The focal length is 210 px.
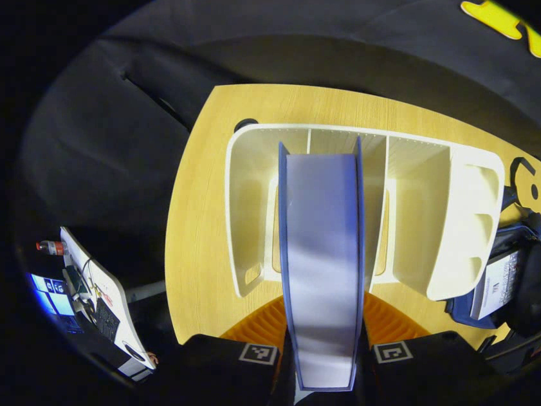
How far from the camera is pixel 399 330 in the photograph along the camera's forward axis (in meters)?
0.069

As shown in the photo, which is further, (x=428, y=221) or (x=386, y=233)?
(x=386, y=233)

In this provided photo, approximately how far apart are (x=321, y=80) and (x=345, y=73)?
5.8 centimetres

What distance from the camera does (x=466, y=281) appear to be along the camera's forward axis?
0.503 ft

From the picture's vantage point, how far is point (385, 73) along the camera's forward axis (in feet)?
0.839

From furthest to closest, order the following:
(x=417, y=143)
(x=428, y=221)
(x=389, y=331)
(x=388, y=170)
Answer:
(x=388, y=170), (x=428, y=221), (x=417, y=143), (x=389, y=331)

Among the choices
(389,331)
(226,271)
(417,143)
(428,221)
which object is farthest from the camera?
(226,271)

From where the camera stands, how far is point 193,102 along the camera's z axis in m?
0.487

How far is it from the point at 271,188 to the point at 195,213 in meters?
0.156

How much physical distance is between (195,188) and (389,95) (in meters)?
0.452

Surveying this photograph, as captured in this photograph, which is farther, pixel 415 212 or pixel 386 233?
pixel 386 233

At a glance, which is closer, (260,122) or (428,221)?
(428,221)

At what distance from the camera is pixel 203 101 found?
0.489m

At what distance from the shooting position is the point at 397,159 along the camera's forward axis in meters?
0.212

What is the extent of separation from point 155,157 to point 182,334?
547mm

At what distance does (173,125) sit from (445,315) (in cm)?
91.2

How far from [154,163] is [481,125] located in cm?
92.8

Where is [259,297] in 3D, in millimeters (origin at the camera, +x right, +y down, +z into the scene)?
(-29, 187, 326)

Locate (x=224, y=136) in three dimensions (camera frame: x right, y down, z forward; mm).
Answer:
(-98, -146, 381)

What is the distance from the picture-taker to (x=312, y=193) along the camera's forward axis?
10.3 cm

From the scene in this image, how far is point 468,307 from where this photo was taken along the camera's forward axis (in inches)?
8.84

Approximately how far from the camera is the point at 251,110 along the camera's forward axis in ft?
1.255

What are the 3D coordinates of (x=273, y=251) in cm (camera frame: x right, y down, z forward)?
(0.3, 9.1, 32.8)
